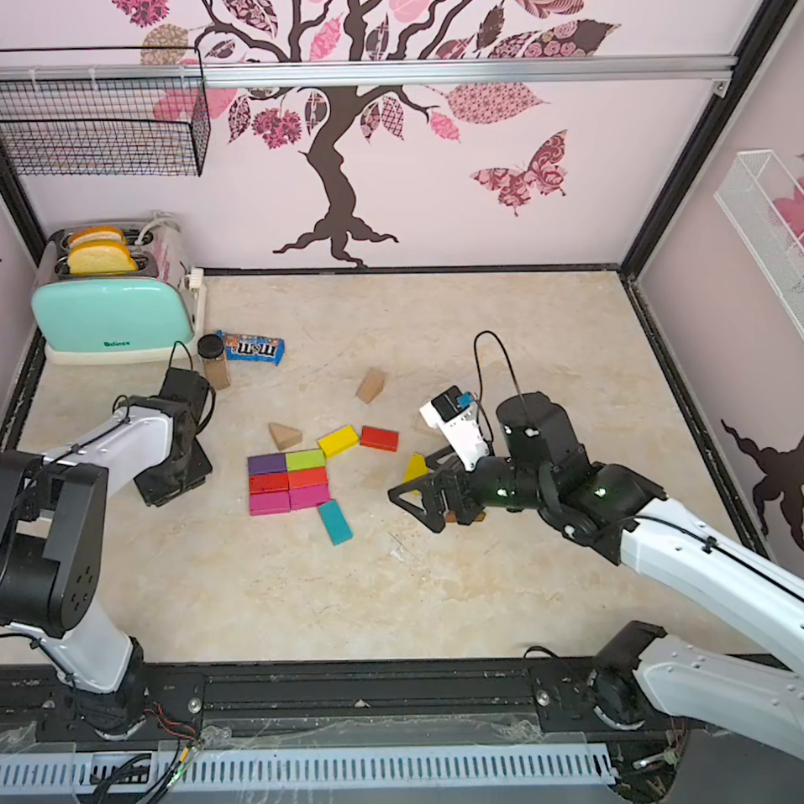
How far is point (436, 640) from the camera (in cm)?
80.2
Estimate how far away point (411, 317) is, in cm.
115.7
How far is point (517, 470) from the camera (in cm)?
66.4
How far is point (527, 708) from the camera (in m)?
0.753
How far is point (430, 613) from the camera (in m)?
0.823
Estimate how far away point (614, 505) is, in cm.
57.0
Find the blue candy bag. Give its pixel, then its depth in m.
(244, 347), 1.100 m
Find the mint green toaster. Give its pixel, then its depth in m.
(112, 288), 0.970 m
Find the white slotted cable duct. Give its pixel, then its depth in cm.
(586, 759), 71.7 cm
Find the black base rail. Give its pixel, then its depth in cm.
(612, 703), 66.9 cm
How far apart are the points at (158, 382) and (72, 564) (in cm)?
60.9
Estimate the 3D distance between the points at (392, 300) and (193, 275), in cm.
39.0
